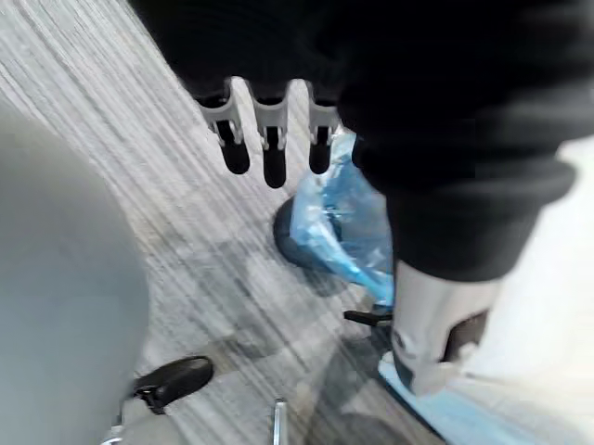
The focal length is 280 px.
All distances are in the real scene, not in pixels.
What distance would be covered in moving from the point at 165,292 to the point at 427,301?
54.5 centimetres

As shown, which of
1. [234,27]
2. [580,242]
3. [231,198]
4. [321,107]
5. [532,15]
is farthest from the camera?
[231,198]

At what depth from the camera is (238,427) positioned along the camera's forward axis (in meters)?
0.559

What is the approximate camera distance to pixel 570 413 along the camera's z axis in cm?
31.2

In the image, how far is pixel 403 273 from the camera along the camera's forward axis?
0.230ft

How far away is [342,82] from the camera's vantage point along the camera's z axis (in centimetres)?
5.7

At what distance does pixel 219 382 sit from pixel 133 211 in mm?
364

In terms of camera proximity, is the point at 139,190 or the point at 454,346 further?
the point at 139,190

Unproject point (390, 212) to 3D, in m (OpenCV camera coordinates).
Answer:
(0.020, -0.004, 0.066)

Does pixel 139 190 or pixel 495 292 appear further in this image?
pixel 139 190

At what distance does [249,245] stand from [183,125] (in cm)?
27.1

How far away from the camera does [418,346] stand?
0.255 feet

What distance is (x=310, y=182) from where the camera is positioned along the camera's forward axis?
0.397m

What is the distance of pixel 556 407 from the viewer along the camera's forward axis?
0.324 meters

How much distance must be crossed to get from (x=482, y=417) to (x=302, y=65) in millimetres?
474

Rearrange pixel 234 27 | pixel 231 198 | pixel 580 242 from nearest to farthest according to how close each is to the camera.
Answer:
pixel 234 27 < pixel 580 242 < pixel 231 198

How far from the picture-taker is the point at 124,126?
0.516 m

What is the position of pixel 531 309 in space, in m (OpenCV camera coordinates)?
(0.315, 0.110, 0.391)

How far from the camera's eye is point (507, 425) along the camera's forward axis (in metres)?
0.339

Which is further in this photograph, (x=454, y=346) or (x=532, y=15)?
(x=454, y=346)

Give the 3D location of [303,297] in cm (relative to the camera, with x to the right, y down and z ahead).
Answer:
(-0.2, 15.4, 64.4)

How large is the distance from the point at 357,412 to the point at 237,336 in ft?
1.186

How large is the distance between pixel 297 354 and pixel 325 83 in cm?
64.2
